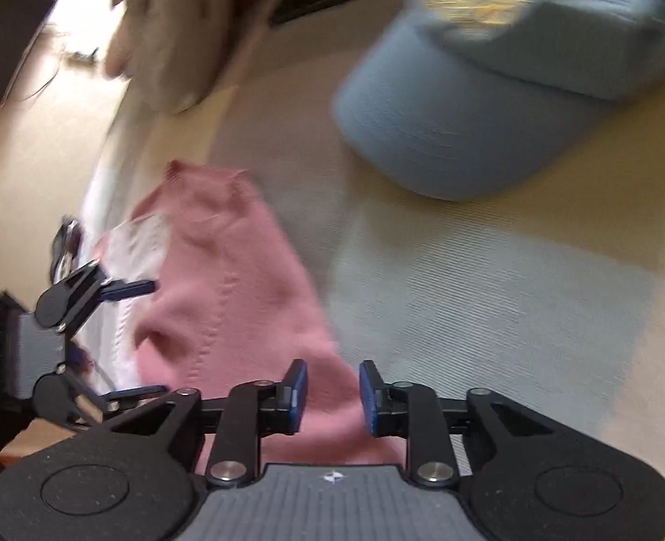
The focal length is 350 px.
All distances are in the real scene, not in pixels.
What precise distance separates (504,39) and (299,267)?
179 mm

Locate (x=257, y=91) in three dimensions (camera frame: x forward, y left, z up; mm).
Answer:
(317, 75, 182)

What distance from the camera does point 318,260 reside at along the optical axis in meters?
0.22

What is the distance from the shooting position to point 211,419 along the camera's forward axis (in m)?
0.09

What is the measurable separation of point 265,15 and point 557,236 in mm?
432

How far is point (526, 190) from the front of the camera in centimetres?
14.1

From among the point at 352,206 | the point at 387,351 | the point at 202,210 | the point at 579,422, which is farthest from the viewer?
the point at 202,210

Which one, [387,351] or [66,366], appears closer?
[387,351]

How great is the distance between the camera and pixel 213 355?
268 millimetres

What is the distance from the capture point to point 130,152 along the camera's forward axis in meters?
0.66

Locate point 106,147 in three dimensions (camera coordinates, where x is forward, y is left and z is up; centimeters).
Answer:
(101.9, 81.4, 45.4)

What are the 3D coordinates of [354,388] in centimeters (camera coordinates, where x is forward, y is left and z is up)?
(18.4, -1.2, -6.4)

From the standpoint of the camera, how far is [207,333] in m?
0.28

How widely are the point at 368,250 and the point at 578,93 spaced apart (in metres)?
0.14

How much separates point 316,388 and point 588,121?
0.20m

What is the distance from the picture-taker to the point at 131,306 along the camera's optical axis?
0.45m

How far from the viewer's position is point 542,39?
0.324 ft

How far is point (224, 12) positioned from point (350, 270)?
417 millimetres

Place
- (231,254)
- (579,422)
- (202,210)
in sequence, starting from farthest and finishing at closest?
(202,210), (231,254), (579,422)

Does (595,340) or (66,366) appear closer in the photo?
(595,340)

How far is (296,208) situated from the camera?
243mm

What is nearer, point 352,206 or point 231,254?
point 352,206

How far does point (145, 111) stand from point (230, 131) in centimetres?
51.1
